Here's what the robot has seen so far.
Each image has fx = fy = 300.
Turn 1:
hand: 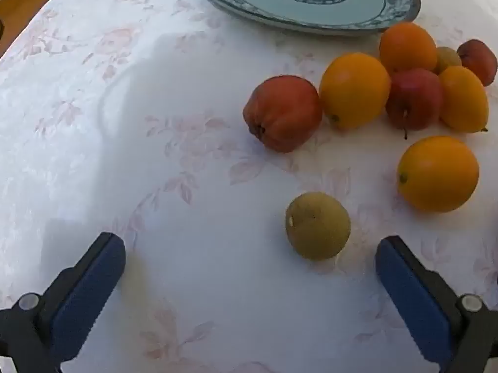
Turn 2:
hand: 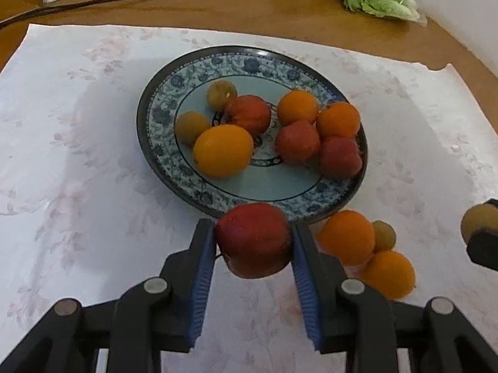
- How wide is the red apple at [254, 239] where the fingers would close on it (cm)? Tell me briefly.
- About 2.8 cm, judging by the image.
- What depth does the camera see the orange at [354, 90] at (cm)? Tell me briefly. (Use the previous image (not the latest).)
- It's roughly 12.4 cm from the lens.
